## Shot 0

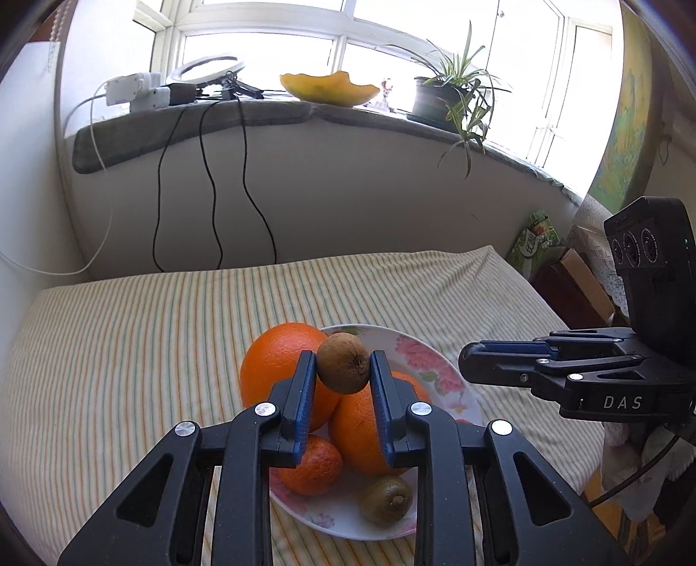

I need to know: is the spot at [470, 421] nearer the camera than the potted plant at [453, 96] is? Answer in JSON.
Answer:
{"estimate": true}
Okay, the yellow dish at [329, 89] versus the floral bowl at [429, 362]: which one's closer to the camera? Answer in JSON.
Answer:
{"estimate": "floral bowl"}
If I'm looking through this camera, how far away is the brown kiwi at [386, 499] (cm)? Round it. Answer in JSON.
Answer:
{"estimate_cm": 11}
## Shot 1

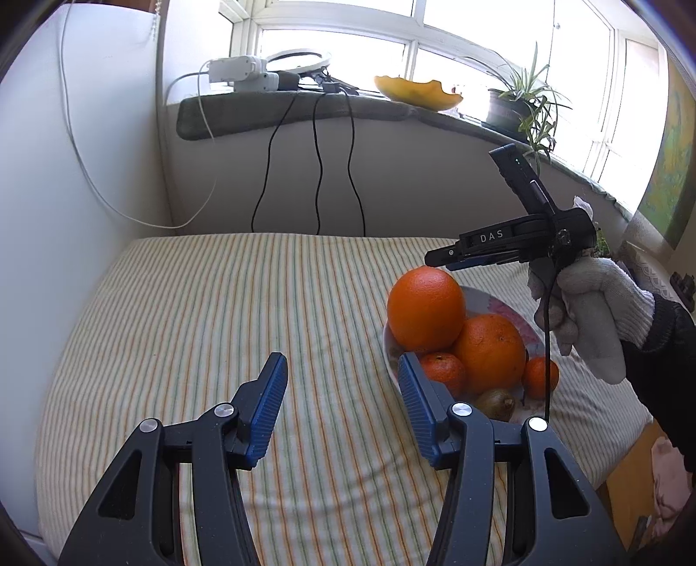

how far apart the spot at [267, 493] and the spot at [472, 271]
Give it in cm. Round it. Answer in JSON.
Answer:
{"estimate_cm": 36}
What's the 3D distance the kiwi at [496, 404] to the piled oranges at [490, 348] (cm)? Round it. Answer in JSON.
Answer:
{"estimate_cm": 4}
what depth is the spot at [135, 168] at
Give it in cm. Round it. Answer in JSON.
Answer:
{"estimate_cm": 30}
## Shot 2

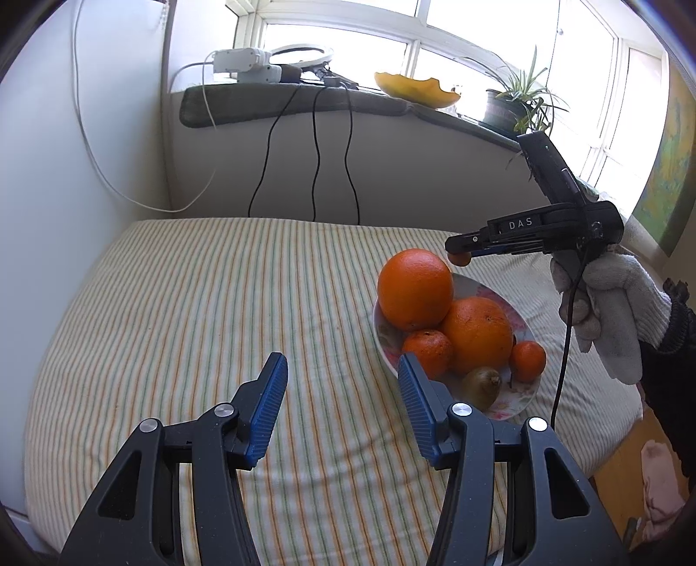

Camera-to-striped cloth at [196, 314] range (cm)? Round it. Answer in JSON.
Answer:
{"estimate_cm": 23}
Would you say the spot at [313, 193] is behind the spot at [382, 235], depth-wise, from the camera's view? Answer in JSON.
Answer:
{"estimate": true}
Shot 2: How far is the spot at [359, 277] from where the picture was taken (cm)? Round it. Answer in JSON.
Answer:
{"estimate_cm": 30}
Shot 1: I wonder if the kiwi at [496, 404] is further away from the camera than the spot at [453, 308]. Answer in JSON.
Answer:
{"estimate": false}
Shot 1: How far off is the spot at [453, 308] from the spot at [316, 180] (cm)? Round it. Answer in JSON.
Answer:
{"estimate_cm": 36}
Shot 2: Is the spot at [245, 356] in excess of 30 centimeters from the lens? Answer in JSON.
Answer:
{"estimate": false}
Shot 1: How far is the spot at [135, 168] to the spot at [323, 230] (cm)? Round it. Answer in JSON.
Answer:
{"estimate_cm": 38}
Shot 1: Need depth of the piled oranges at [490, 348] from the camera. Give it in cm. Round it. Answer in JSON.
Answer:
{"estimate_cm": 18}
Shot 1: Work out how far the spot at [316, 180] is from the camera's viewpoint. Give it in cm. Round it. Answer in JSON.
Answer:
{"estimate_cm": 45}
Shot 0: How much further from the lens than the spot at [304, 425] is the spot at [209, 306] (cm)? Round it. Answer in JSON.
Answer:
{"estimate_cm": 18}
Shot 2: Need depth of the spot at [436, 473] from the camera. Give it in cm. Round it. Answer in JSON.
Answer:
{"estimate_cm": 15}
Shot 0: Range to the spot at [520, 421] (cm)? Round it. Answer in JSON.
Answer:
{"estimate_cm": 20}
